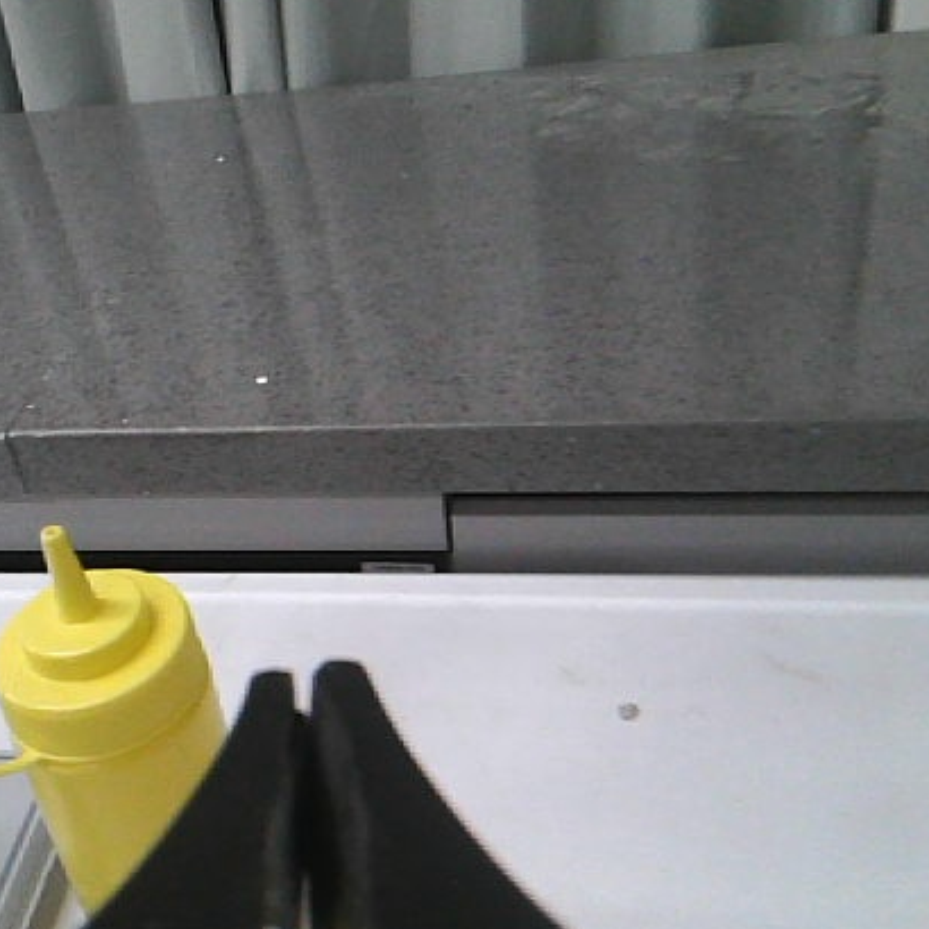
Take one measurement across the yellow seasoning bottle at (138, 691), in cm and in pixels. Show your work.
Real span ≈ 5.7 cm
Endpoints: (16, 739), (206, 666)
Apparent span = sqrt((206 - 16)^2 + (739 - 666)^2) = 204 px
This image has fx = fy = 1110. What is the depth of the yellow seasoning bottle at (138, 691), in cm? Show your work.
Distance = focal length * real span / apparent span = 1110 * 5.7 / 204 = 31.0 cm
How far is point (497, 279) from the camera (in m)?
0.659
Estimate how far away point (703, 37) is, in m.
1.008
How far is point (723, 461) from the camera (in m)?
0.512
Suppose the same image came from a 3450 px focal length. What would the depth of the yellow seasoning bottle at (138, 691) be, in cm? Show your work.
Distance = focal length * real span / apparent span = 3450 * 5.7 / 204 = 96.4 cm
